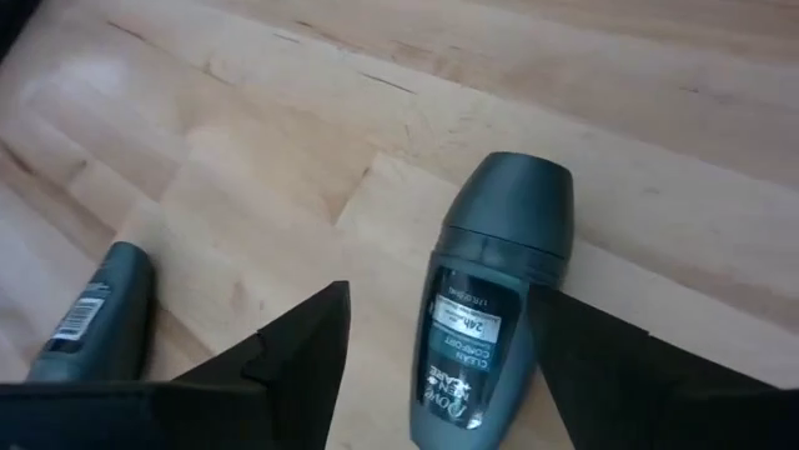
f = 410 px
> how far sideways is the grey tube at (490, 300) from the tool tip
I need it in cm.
Something like 1.6 centimetres to the right.
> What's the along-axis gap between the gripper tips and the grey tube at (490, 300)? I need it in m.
I'd say 0.011 metres.
